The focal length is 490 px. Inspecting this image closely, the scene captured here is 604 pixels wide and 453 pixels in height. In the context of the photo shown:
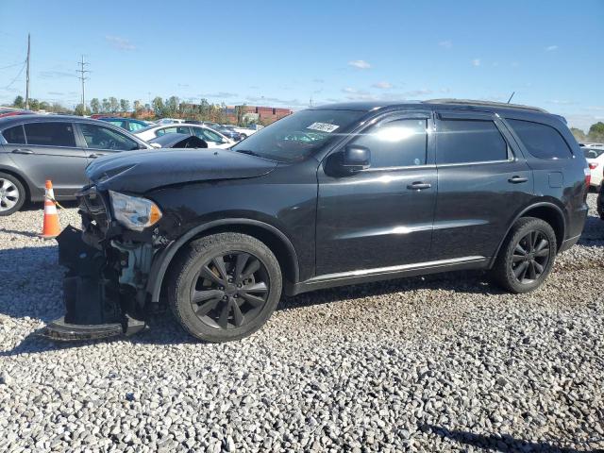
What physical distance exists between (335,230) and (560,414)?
1930 millimetres

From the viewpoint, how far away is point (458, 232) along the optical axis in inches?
175

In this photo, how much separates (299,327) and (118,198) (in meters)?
1.72

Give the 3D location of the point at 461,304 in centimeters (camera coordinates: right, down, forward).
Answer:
(152, 74, 466)

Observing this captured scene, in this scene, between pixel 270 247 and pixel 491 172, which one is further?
pixel 491 172

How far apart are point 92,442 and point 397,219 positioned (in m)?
2.74

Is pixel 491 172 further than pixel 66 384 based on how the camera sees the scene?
Yes

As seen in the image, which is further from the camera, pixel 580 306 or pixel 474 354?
pixel 580 306

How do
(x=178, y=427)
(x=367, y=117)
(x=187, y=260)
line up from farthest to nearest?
(x=367, y=117) > (x=187, y=260) > (x=178, y=427)

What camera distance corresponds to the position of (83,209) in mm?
3998

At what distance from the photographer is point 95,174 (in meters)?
3.87

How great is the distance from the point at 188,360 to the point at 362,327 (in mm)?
1446

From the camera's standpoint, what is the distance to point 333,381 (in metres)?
3.15

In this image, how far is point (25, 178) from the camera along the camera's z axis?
757cm

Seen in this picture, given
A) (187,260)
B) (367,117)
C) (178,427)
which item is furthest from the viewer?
(367,117)

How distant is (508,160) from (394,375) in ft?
8.44

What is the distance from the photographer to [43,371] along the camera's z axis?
123 inches

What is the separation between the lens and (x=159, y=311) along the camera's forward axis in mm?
3766

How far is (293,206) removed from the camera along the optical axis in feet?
12.1

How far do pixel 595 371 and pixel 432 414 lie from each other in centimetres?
146

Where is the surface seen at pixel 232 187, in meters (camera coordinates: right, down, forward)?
(-0.50, -0.28, 3.51)

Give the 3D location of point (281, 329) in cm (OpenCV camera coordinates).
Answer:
(-16, 83, 394)

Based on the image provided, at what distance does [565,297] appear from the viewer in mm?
4992
